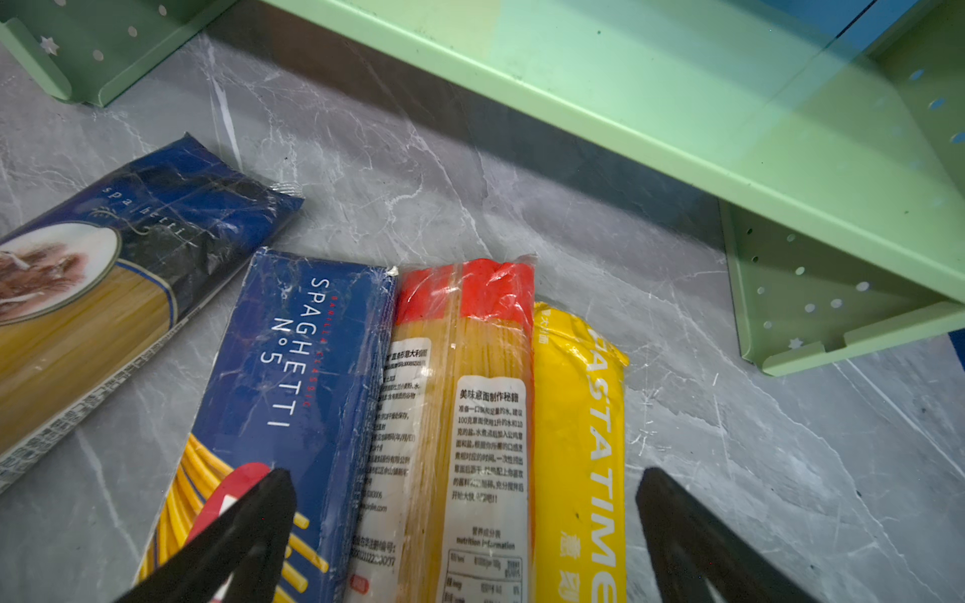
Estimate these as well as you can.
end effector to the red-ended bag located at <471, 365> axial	0.069 metres
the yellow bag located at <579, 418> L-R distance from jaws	right 0.059 metres
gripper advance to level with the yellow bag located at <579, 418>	0.068 metres
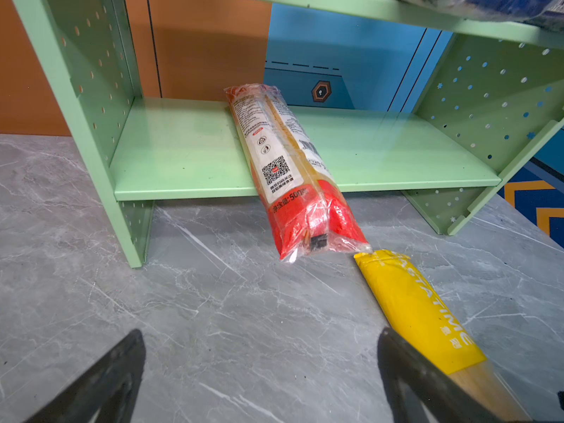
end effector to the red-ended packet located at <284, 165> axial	0.146 metres
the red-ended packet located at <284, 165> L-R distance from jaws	right 0.022 metres
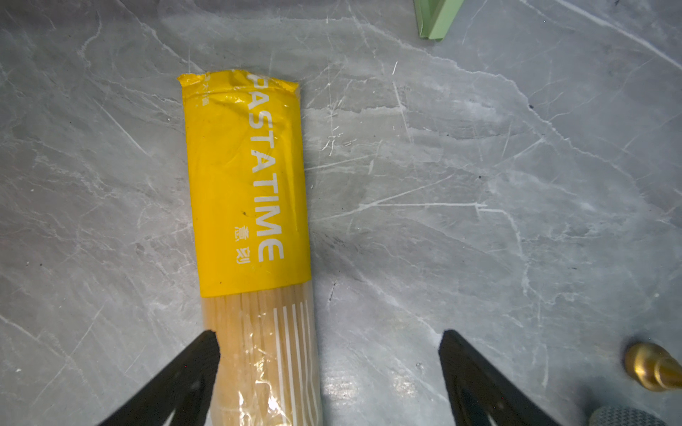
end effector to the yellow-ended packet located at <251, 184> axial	0.081 metres
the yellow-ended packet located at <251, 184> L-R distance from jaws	left 0.050 metres
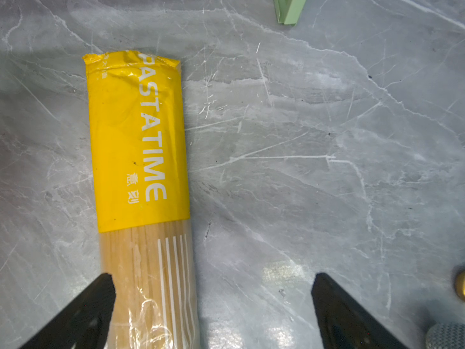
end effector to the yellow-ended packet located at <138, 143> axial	0.096 metres
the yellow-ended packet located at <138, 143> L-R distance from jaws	left 0.058 metres
